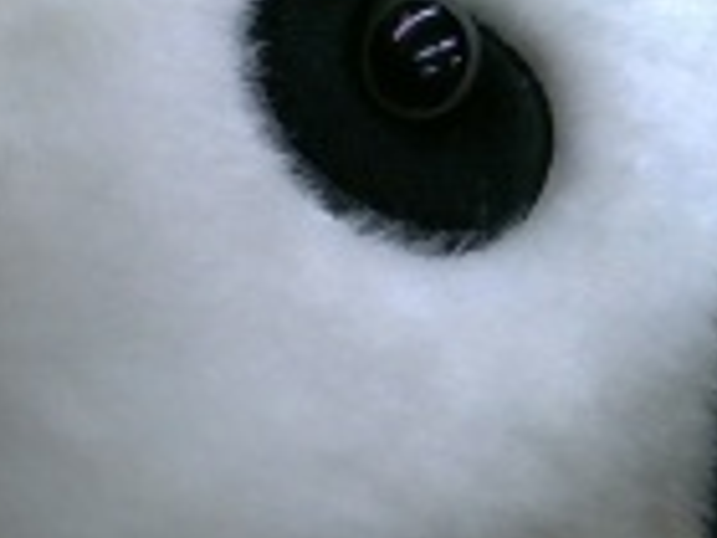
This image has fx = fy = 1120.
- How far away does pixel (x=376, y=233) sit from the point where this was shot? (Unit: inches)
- 3.1 in.
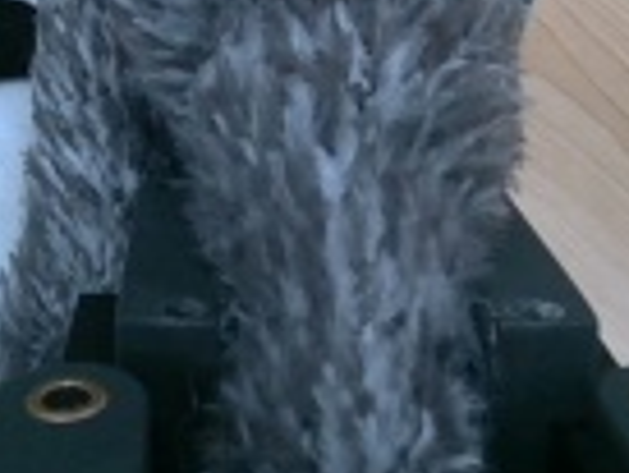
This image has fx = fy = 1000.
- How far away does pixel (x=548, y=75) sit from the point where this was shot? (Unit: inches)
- 10.4 in.
